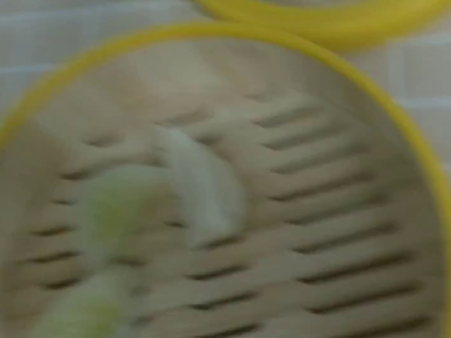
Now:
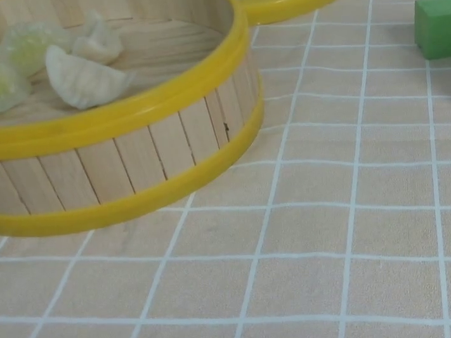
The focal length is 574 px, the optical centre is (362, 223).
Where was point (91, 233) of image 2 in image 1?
out of view
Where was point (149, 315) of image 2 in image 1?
out of view
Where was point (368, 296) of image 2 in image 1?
out of view
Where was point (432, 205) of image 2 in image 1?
out of view
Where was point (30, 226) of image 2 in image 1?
out of view
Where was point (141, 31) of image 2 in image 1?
[245, 119]
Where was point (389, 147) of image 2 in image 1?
out of view
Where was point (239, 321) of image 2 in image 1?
out of view
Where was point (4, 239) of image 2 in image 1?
out of view
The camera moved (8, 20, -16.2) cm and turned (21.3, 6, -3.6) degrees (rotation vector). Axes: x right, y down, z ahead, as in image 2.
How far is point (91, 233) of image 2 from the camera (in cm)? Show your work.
Match in image 1: out of view, so can't triangulate
Estimated depth: about 32.3 cm
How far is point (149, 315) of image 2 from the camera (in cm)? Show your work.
Match in image 1: out of view, so can't triangulate
Estimated depth: about 27.9 cm
